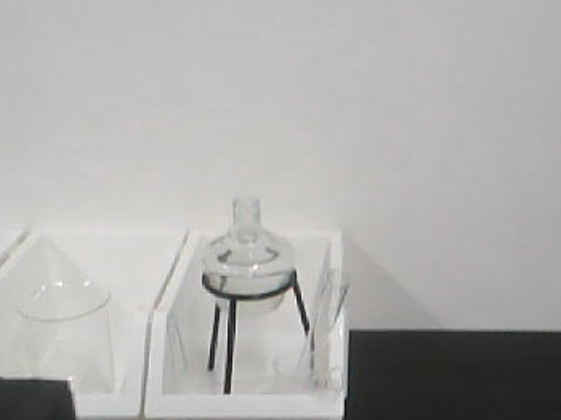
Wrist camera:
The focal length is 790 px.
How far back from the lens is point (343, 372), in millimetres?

roughly 616 mm

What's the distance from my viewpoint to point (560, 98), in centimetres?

roughly 74.3 cm

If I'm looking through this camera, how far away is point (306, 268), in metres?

roughly 0.774 m

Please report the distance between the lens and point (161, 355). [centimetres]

roughly 62.7 cm

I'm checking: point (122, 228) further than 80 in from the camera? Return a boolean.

false

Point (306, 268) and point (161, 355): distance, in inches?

roughly 7.8 in

